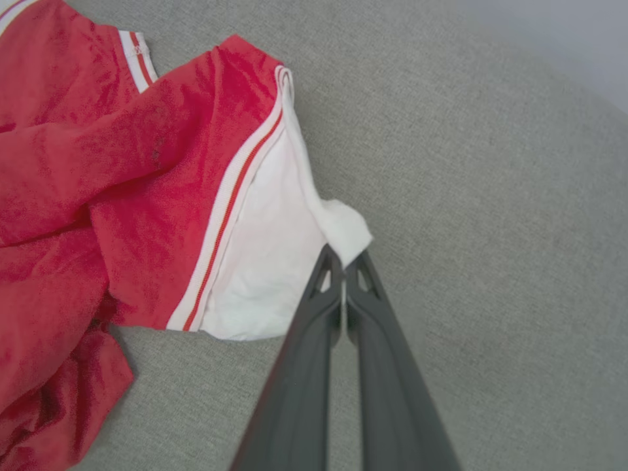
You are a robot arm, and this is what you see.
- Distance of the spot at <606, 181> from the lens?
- 9.4in
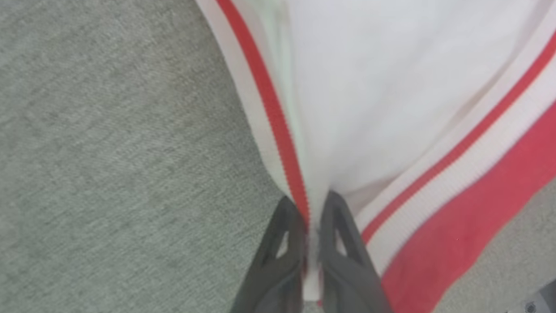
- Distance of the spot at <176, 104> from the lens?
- 5.3in
